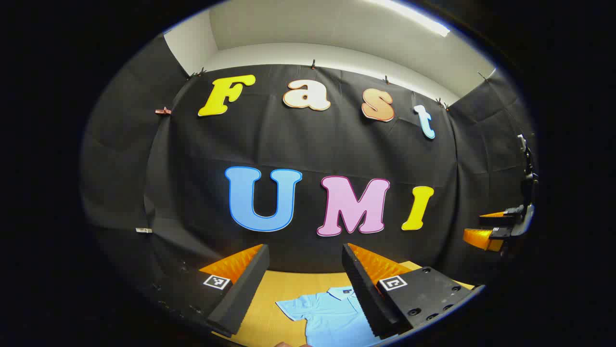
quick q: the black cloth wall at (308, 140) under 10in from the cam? no
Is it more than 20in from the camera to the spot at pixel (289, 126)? yes
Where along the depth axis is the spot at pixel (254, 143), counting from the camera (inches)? The distance from the camera to the spot at pixel (254, 143) is 24.1in.
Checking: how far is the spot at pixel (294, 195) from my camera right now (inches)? The estimated depth of the spot at pixel (294, 195) from the camera is 24.9in.
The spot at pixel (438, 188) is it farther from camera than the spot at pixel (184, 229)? yes
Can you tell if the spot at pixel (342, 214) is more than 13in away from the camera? yes
